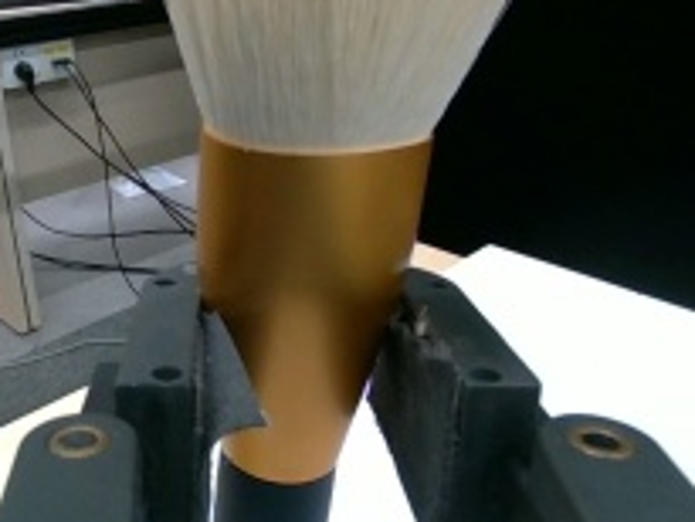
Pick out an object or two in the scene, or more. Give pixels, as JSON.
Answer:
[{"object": "upright makeup brush", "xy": [313, 188]}]

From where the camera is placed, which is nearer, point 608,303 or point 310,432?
point 310,432

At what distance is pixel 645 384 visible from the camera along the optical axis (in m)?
0.498

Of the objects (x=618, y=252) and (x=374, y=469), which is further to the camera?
(x=618, y=252)

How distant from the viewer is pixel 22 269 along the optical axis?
5.343 feet

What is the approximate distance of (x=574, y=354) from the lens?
527 millimetres

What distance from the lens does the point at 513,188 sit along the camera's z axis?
1.207 m

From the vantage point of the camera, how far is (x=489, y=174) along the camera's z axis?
4.103 ft

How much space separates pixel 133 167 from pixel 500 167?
935 mm

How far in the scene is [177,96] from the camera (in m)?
1.805

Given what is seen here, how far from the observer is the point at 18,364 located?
1580mm

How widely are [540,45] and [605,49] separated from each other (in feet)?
0.390

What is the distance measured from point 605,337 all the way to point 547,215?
61.9 cm

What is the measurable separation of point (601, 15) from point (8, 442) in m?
0.889

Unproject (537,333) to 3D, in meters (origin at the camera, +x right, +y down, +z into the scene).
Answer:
(0.132, 0.052, 0.548)

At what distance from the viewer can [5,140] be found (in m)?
1.470

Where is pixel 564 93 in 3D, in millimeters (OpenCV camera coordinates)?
(295, -233, 1082)

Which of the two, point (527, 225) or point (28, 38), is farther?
point (527, 225)
